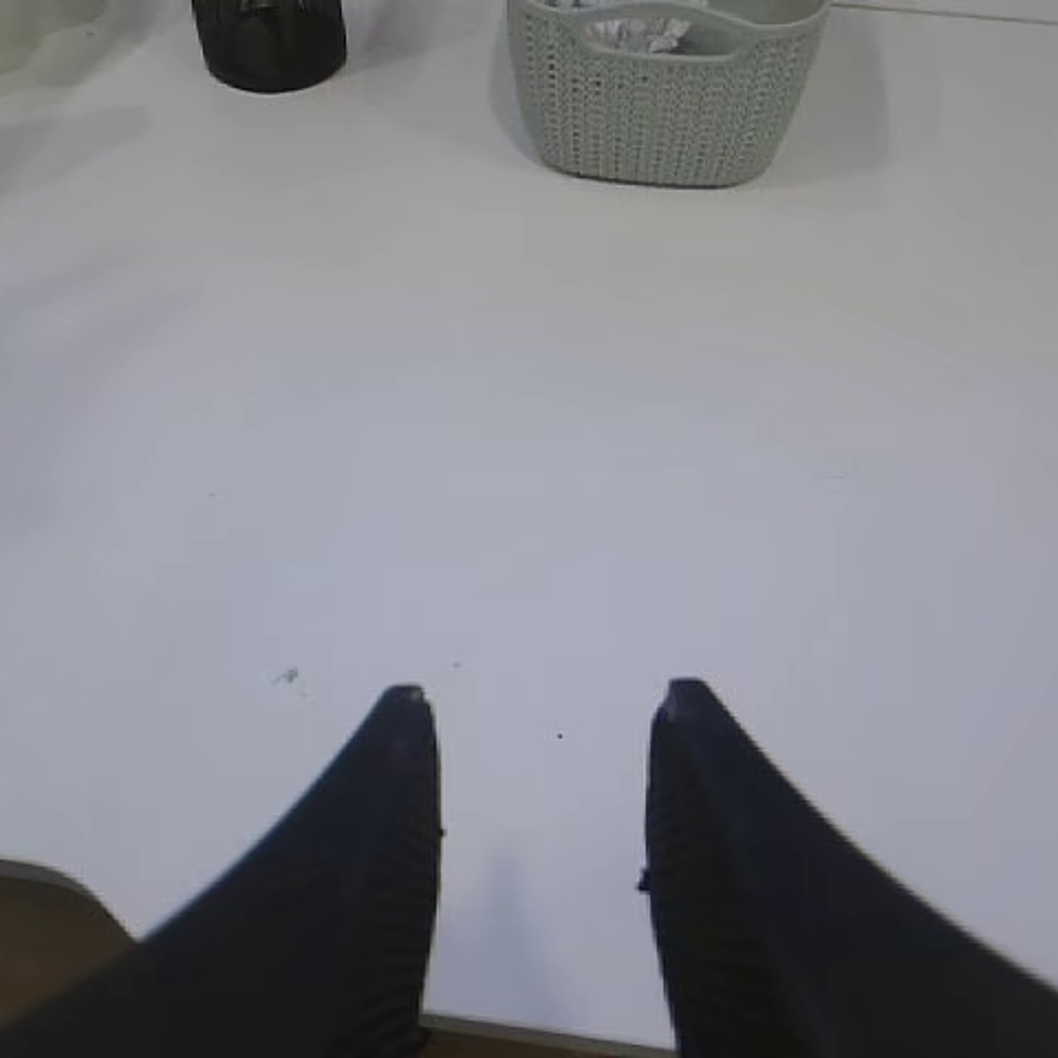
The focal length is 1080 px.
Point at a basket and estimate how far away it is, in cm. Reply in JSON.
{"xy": [693, 115], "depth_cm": 50.3}
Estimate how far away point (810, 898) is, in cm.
7.6
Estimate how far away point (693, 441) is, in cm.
43.8
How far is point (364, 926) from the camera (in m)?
0.08
